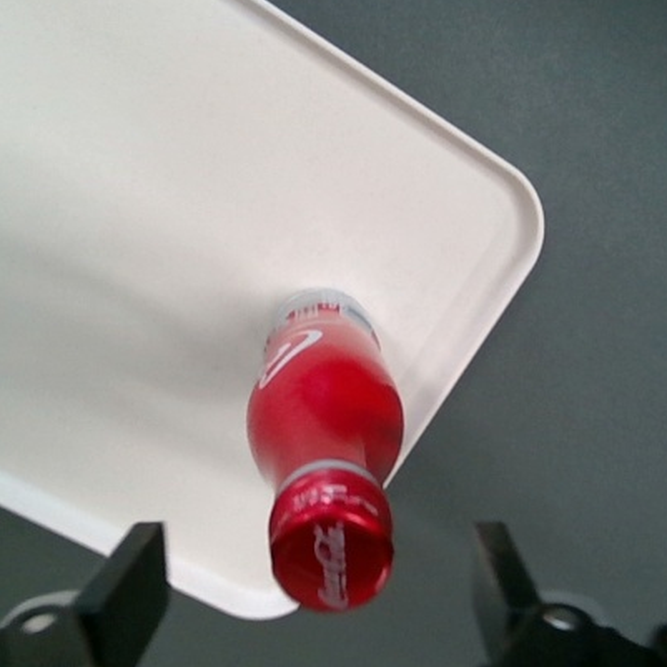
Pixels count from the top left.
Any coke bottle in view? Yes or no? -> yes
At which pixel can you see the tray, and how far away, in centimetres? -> (29, 223), 28.7 cm
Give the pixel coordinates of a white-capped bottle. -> not in this picture
